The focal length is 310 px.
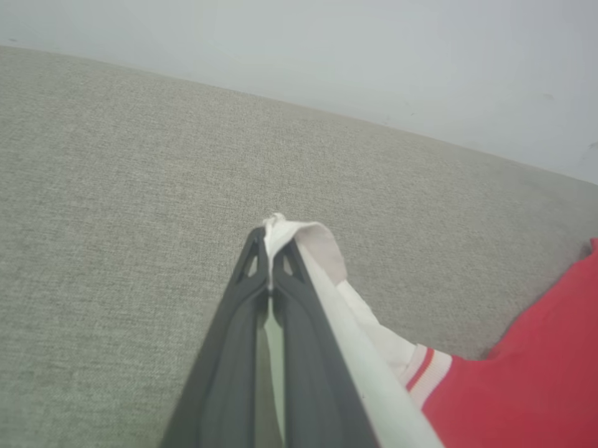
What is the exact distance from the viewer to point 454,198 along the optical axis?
297mm

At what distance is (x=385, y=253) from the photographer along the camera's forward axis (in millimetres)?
216

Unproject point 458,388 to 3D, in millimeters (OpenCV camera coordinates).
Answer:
(82, 85, 161)

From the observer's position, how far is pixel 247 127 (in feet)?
0.940

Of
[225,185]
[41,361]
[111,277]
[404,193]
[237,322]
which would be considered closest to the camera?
[237,322]

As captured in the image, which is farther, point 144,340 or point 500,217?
point 500,217

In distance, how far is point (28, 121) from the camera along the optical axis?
205mm

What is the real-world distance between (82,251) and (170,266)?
0.151 ft

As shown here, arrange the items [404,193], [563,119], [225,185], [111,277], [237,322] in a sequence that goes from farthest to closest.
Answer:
[563,119] > [404,193] > [225,185] > [111,277] > [237,322]

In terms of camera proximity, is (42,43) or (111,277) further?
(42,43)

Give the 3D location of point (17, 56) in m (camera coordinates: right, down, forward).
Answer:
(-0.285, -0.170, 0.273)

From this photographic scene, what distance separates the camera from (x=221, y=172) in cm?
22.5

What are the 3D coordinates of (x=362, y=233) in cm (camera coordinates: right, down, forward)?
(4.5, 0.6, 22.3)

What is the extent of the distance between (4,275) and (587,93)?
0.849 metres

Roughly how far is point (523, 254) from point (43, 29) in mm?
676

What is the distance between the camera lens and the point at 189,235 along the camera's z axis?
17.8cm

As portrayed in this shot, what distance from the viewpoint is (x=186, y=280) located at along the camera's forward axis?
0.159 meters

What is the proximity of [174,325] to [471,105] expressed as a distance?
62.5 centimetres

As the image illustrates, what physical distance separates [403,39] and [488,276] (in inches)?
16.05

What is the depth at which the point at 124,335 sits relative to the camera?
0.133 m

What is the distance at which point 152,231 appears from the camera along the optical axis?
172 mm

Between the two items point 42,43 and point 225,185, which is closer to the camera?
point 225,185

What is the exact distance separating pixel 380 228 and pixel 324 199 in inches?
1.87
